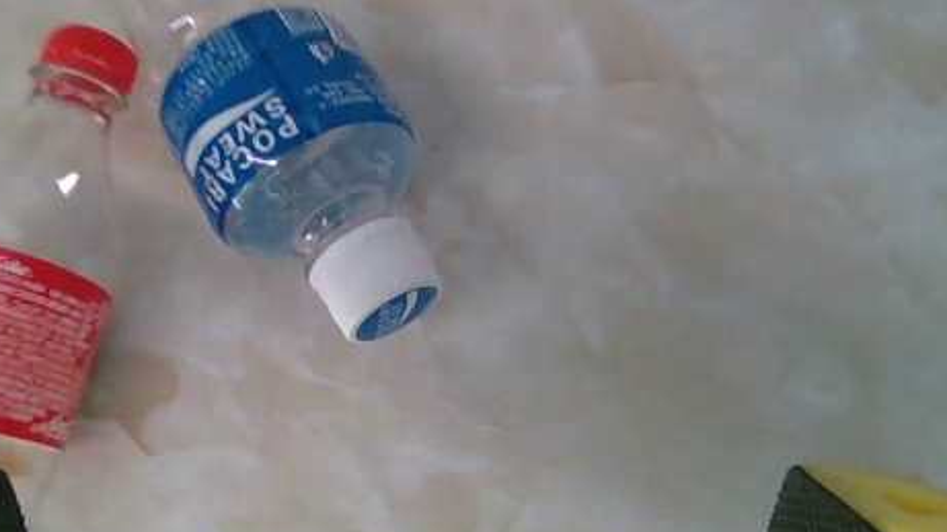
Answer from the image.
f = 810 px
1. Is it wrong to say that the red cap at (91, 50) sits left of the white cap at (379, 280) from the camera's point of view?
no
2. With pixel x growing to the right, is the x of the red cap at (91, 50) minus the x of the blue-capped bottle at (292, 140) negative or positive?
negative
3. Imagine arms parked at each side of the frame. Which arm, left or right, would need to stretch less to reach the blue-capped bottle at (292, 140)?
left
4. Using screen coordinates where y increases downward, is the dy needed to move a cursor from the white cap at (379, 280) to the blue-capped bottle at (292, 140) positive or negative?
negative
